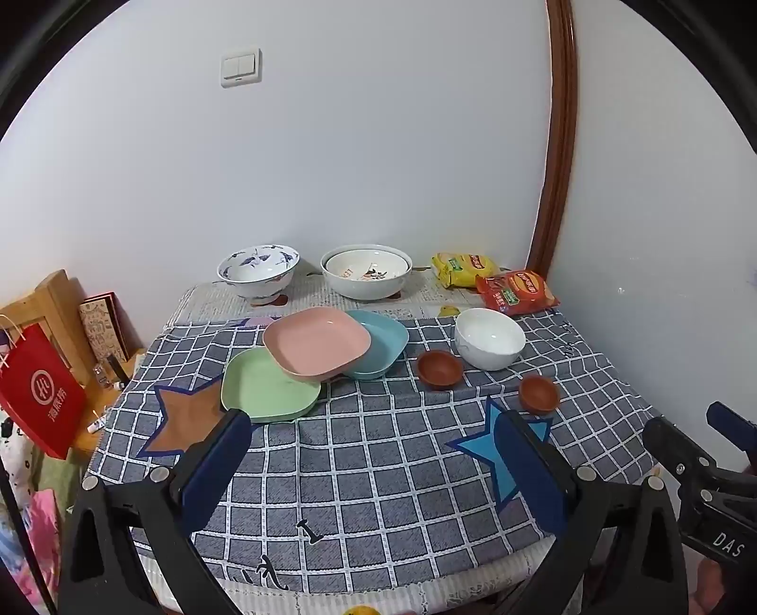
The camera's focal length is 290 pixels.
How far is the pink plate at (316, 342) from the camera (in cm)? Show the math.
True span ~ 13.6 cm
Edge pixels: (276, 362), (357, 322)
Span in pixels = sqrt((357 - 276)**2 + (362 - 322)**2) = 90 px
Distance = focal length * true span / span in pixels = 290 * 13.6 / 90 = 43.8 cm
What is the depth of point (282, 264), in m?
0.638
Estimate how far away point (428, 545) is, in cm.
23.7
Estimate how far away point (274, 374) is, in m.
0.422
